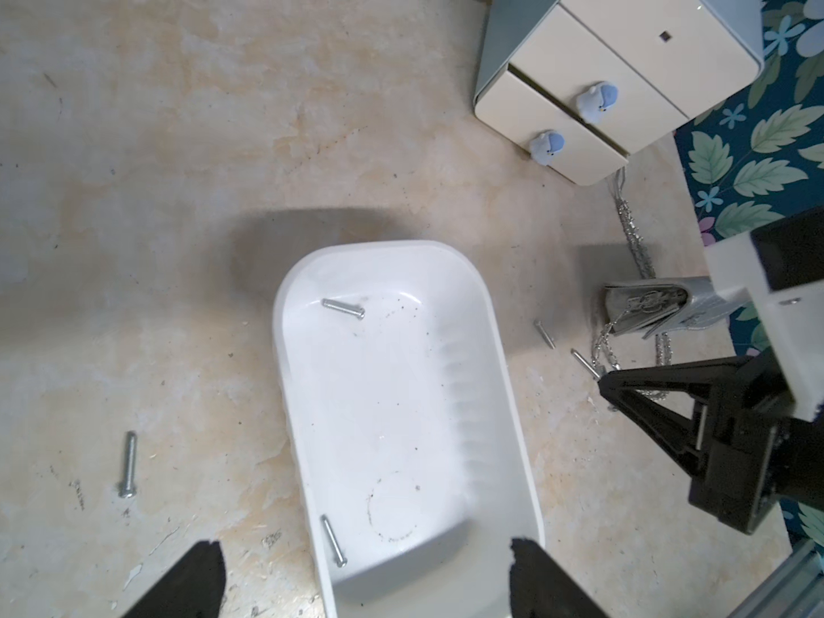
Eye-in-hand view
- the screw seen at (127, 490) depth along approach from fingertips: 100 millimetres
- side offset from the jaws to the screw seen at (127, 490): left 147 millimetres
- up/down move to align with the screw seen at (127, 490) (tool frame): down 86 millimetres
